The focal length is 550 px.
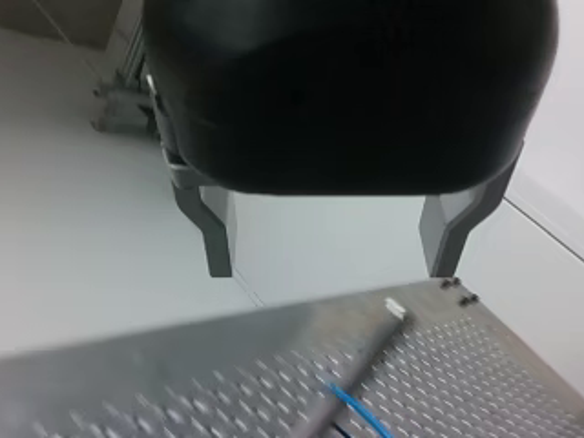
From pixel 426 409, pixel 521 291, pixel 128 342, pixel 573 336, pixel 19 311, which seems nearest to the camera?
pixel 128 342

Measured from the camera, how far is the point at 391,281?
1.312 meters

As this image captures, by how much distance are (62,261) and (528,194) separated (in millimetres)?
1087

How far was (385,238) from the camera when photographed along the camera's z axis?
132.3cm

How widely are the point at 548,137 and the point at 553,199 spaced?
133mm

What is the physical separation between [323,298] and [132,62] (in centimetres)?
165.4

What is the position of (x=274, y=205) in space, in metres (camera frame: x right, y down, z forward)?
(-0.049, -0.038, 1.560)

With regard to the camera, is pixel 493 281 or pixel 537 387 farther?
pixel 493 281

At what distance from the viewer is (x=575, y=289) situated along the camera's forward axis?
1047 millimetres

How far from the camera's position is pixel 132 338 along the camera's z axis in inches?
14.06

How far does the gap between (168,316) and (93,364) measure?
1103mm

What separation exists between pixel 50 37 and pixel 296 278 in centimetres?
171.2

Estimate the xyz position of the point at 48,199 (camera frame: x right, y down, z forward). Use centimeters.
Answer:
(-67.6, -5.3, 154.6)

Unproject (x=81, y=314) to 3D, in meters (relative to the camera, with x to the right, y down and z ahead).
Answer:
(-0.484, 0.220, 1.270)

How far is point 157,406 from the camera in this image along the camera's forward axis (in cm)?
32.4

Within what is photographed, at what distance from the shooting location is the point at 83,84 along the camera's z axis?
2.239 m

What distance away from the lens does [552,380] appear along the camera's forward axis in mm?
617

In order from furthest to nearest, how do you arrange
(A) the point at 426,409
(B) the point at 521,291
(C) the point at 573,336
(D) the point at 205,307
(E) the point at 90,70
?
(E) the point at 90,70
(D) the point at 205,307
(B) the point at 521,291
(C) the point at 573,336
(A) the point at 426,409

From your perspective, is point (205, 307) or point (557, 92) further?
point (205, 307)

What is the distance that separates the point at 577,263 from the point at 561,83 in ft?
1.197

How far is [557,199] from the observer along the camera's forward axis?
1096mm

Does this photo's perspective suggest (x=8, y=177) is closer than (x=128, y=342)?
No

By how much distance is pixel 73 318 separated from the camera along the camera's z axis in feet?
4.103
